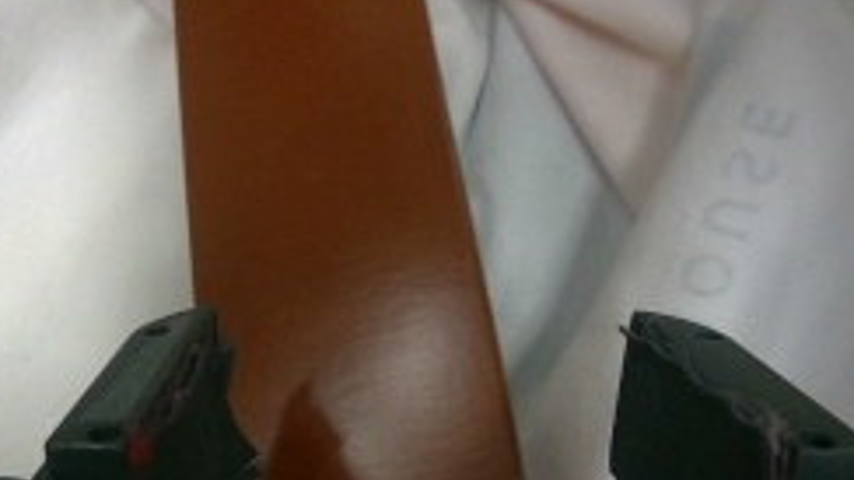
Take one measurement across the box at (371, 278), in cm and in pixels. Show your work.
Physical size ≈ 4.8 cm
Edges: (197, 291), (480, 270)
Size in pixels = √((480 - 197)² + (291 - 270)²) = 284 px
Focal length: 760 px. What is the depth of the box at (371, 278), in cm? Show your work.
Distance = focal length × physical size / size in pixels = 760 × 4.8 / 284 = 12.8 cm
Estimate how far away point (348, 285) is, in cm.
12.6
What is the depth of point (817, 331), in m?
0.143
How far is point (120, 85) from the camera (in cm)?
20.7
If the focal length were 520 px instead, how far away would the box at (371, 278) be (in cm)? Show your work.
Distance = focal length × physical size / size in pixels = 520 × 4.8 / 284 = 8.8 cm
